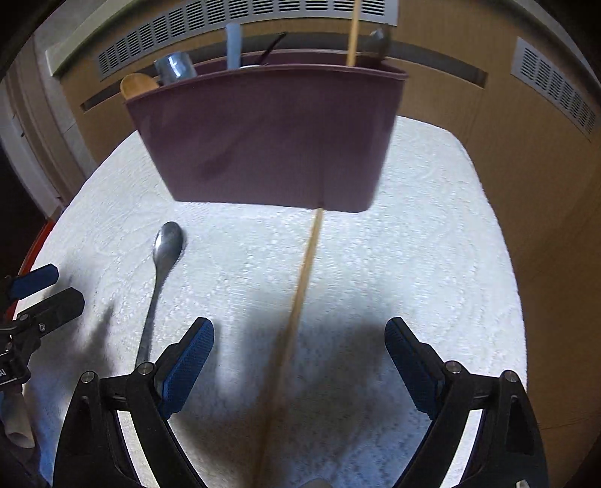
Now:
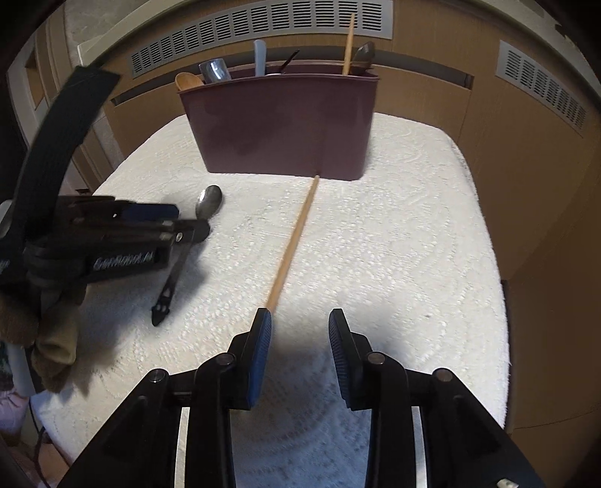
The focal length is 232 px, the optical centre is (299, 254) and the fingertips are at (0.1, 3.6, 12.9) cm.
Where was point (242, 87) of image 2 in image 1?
[209, 86]
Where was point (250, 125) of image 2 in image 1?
[221, 142]
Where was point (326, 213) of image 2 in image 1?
[328, 268]
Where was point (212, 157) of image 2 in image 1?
[176, 181]
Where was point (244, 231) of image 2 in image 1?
[220, 300]
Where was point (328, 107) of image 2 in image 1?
[331, 112]
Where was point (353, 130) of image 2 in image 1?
[367, 144]
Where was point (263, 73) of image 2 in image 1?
[237, 65]
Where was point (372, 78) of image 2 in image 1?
[398, 74]
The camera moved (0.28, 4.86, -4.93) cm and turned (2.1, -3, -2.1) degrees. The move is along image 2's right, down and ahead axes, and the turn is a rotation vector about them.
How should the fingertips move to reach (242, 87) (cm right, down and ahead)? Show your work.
Match in image 1: (209, 86)
Lens distortion: too large to triangulate
Estimated depth ≈ 15.0 cm
Right of the camera ≈ -4.7 cm
Down from the camera ≈ -13.8 cm
From the fingertips = (right, down, depth) - fingertips = (-4.7, -13.8, 15.0) - (0.1, 3.6, 12.9) = (-4.8, -17.4, 2.1) cm
Between the fingers? no
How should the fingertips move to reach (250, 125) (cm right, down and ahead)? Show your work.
Match in image 1: (221, 142)
Lens distortion: too large to triangulate
Estimated depth ≈ 18.2 cm
Right of the camera ≈ -4.4 cm
Down from the camera ≈ -11.6 cm
From the fingertips = (right, down, depth) - fingertips = (-4.4, -11.6, 18.2) - (0.1, 3.6, 12.9) = (-4.5, -15.2, 5.3) cm
Between the fingers? no
